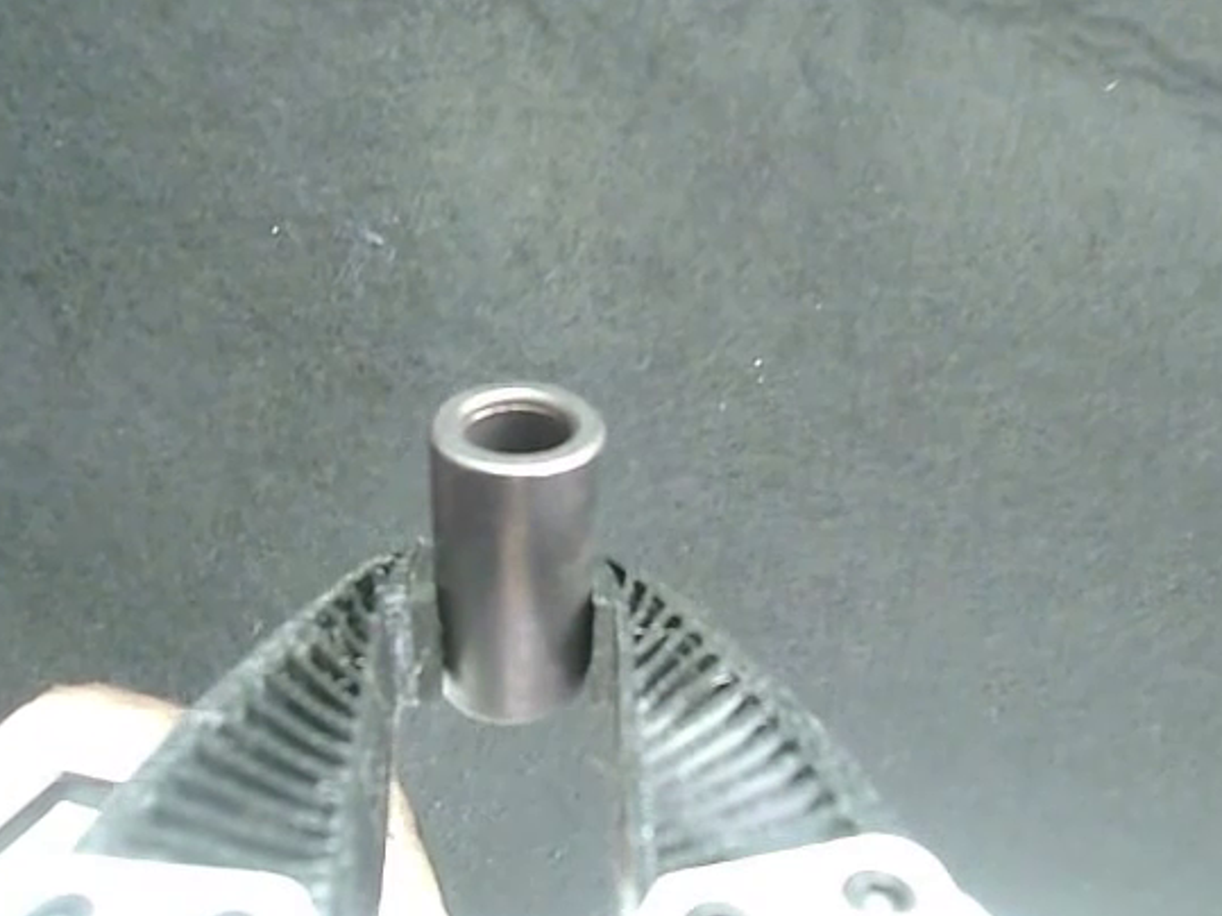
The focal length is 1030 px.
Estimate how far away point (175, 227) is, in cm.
21.1
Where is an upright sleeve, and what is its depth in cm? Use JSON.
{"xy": [515, 543], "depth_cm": 11.4}
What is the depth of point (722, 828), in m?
0.086
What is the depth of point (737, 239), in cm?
24.1
